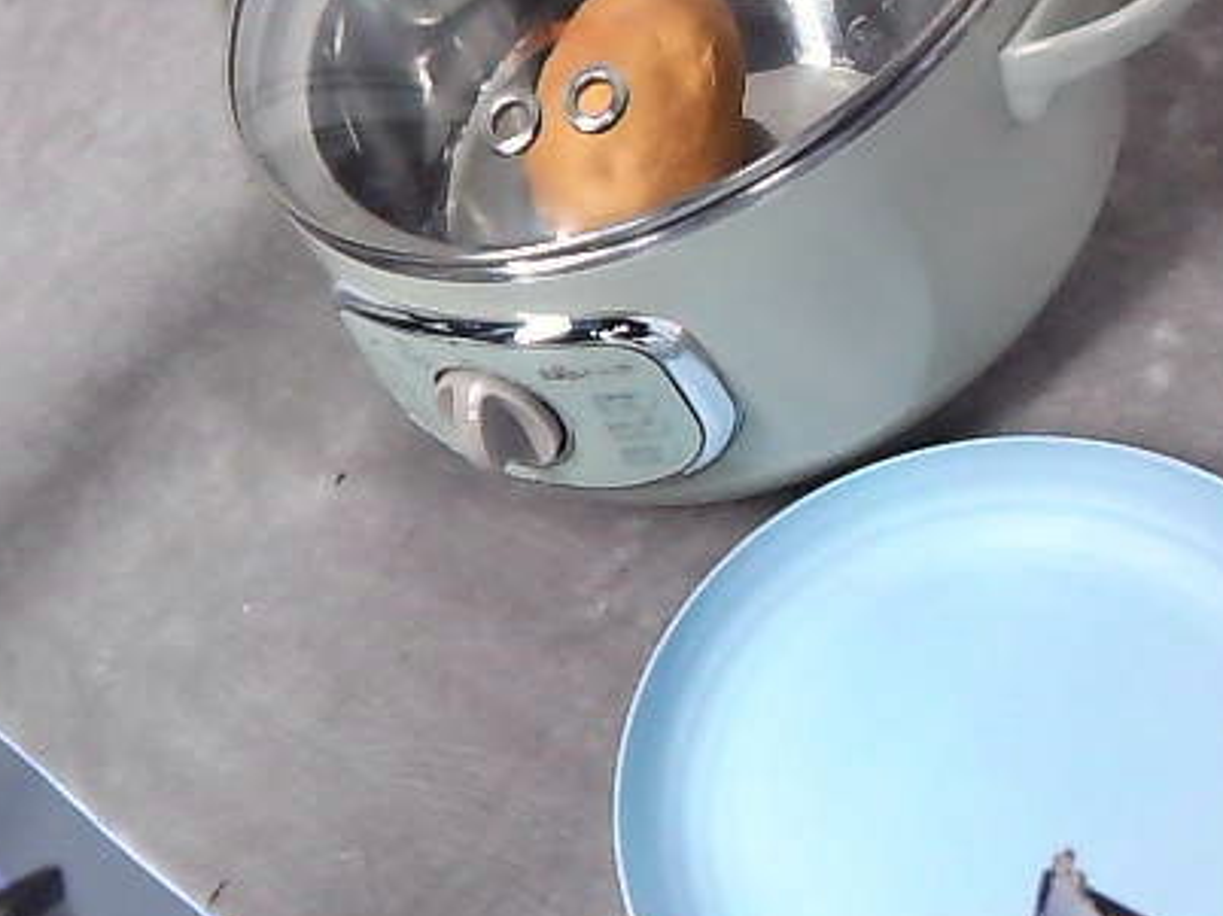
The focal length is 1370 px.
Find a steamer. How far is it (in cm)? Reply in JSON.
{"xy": [722, 284], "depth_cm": 33.8}
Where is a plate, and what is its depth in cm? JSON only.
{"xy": [1023, 798], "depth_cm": 36.6}
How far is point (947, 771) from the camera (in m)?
0.377
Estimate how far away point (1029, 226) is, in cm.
36.9
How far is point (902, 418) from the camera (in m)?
0.396
